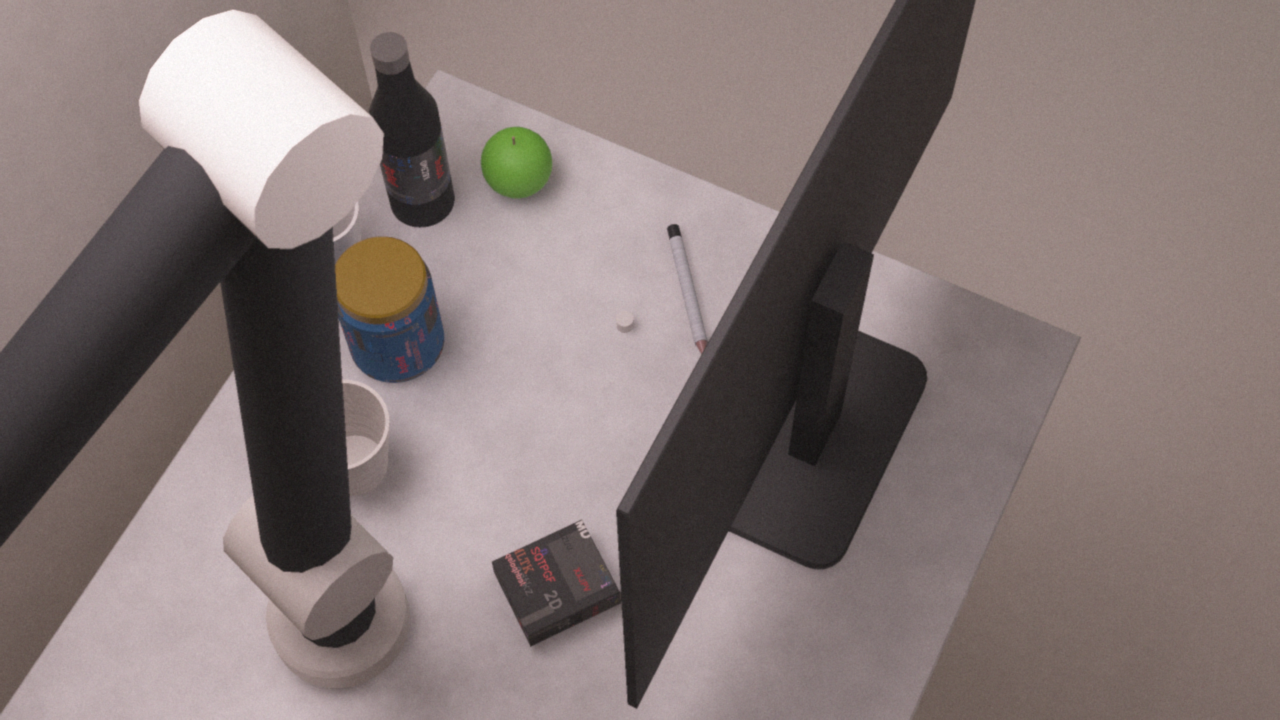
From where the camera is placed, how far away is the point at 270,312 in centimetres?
101.3

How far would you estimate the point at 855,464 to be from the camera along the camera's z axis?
151.7 centimetres

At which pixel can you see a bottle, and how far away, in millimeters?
(409, 138), 1515 millimeters

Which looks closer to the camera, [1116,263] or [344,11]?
[344,11]

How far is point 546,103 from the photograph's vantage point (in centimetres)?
259.6

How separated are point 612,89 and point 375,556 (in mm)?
1418

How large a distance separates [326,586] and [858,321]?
1.466ft

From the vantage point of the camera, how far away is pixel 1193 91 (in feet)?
8.508

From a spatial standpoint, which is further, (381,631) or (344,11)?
(344,11)

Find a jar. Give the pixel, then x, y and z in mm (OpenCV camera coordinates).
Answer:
(388, 309), at (-205, -41, 1464)

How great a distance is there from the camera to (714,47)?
2.638 metres

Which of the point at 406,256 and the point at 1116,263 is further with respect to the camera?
the point at 1116,263

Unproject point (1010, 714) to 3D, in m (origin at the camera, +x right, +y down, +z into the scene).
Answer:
(0.450, 0.431, 2.178)

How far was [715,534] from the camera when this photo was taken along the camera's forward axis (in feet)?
4.360

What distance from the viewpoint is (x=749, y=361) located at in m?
1.150

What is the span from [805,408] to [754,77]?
1.264m

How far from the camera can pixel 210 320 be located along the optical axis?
1.725 m

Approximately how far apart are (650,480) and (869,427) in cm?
56.1

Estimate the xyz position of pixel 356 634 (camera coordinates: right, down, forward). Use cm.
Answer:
(-22.4, 21.7, 141.6)
